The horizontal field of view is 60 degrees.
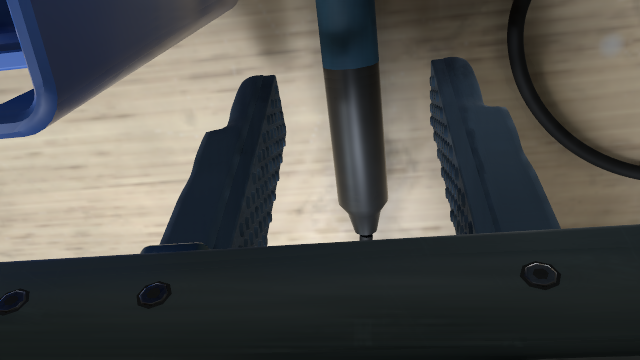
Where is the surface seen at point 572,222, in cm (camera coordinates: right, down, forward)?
(9.2, 1.5, 20.2)

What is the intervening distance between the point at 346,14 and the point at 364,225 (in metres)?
0.072

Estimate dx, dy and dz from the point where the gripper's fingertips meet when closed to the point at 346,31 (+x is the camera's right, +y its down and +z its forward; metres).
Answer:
(-0.002, -0.020, 0.004)

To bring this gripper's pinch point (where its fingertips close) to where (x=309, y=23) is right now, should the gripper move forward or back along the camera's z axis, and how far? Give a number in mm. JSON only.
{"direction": "forward", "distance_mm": 21}

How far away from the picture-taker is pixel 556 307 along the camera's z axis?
2.57 inches

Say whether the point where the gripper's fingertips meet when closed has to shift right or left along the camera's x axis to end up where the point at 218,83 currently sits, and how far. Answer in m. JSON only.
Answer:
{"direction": "left", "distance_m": 0.045}

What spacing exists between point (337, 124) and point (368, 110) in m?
0.011

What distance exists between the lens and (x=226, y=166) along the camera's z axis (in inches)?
4.78

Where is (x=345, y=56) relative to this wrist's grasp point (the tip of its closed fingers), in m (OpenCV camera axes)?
(-0.002, -0.013, 0.006)

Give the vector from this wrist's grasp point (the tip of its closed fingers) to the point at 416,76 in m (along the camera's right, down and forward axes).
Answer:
(0.022, -0.011, 0.025)

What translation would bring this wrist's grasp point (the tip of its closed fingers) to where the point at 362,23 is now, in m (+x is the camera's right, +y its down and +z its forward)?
(0.002, -0.023, 0.004)

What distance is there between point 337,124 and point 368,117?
0.034 ft

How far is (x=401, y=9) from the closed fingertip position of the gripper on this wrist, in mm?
38

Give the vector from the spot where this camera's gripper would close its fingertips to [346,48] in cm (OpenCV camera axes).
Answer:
(-0.2, -1.6, 0.5)

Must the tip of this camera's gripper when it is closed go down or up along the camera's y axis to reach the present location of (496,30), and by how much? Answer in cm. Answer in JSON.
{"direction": "up", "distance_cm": 2.4}

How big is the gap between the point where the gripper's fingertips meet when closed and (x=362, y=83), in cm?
1.2

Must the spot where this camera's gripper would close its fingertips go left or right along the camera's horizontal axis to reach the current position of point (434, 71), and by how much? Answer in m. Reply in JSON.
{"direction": "right", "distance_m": 0.020}

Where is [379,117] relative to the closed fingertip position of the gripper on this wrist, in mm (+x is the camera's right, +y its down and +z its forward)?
(9, 4, 18)

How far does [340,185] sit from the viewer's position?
0.618 feet

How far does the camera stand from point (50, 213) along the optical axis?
218 millimetres
